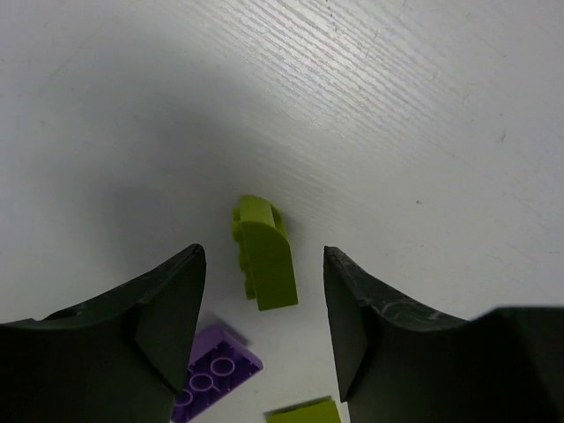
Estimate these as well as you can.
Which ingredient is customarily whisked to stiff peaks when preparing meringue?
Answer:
Egg whites
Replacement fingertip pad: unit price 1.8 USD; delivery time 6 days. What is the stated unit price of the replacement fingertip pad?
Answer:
1.8 USD
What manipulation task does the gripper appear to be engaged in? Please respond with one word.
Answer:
Grasping
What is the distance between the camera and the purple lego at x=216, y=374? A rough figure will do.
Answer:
Approx. 0.19 m
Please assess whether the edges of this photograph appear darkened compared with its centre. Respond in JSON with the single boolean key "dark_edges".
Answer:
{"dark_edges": true}
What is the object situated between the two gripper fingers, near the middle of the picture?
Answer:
It is a yellow-green toy building brick with a curved top.
